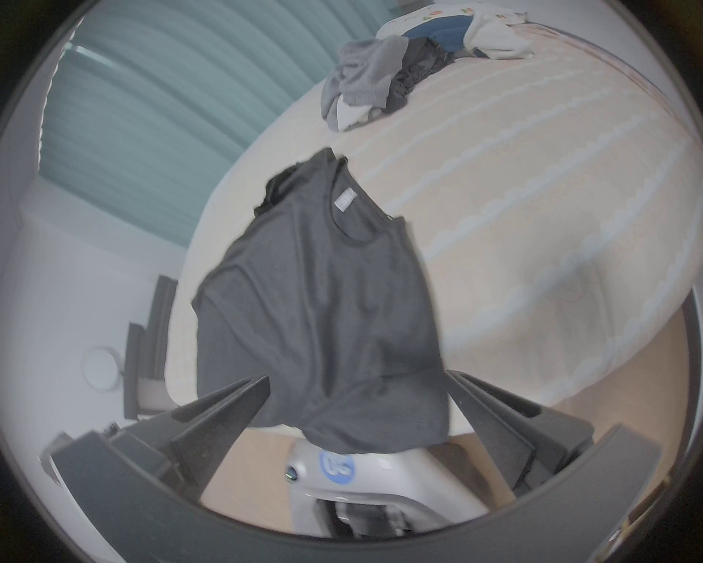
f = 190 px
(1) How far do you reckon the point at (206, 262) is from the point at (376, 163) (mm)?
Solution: Looks like 671 mm.
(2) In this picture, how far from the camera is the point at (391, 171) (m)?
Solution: 0.223 m from the camera.
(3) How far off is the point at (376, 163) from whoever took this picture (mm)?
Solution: Around 243 mm.
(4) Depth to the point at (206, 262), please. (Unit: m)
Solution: Roughly 0.591 m.
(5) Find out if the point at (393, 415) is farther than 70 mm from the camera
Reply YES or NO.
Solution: YES
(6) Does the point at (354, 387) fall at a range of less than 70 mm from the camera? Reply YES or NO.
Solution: NO
